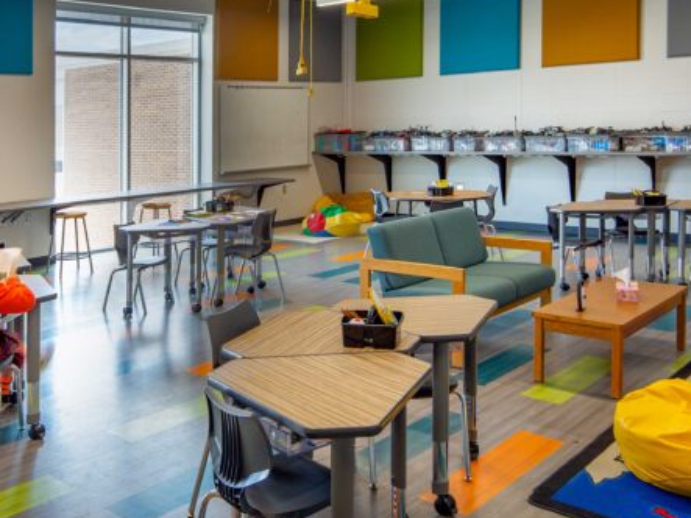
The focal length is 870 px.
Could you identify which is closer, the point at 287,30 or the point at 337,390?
the point at 337,390

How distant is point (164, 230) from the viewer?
7100mm

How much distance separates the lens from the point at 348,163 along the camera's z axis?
14.2 metres

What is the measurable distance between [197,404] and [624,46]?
28.0ft

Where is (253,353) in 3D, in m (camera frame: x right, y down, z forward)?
(-0.36, 0.36, 3.28)

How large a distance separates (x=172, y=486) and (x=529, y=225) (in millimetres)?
9378

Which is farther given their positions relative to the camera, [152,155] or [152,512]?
[152,155]

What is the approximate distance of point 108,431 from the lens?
4.56m

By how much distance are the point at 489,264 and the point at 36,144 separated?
5.34 metres

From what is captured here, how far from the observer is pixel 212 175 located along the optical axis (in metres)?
11.9

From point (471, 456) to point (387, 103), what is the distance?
1015 centimetres

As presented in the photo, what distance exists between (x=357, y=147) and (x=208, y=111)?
2658 mm

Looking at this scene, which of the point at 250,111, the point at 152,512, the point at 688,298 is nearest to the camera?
the point at 152,512

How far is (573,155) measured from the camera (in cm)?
1151

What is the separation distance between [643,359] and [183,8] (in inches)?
303

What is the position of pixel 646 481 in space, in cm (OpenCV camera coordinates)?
(132, 98, 403)

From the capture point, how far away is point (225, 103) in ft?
38.8

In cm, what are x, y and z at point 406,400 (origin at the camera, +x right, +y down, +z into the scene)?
(19, 45, 282)

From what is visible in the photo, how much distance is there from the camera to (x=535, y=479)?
160 inches

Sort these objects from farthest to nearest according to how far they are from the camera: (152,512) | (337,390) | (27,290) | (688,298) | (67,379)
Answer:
1. (688,298)
2. (67,379)
3. (27,290)
4. (152,512)
5. (337,390)

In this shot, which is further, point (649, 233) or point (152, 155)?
point (152, 155)

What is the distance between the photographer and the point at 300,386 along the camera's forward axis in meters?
2.89

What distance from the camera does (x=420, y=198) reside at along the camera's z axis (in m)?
9.57
